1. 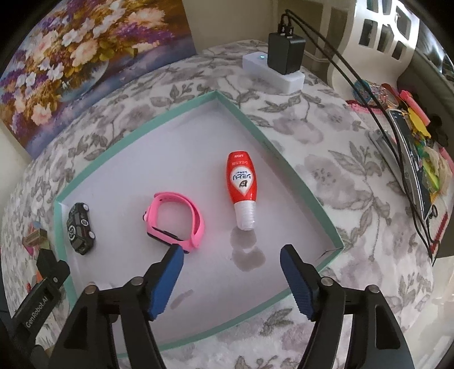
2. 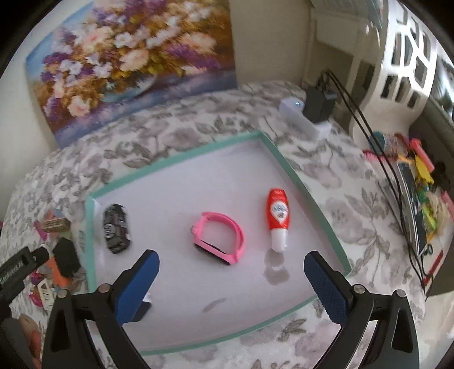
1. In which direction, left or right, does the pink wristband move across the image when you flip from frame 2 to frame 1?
left
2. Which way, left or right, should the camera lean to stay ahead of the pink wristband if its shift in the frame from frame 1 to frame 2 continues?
right
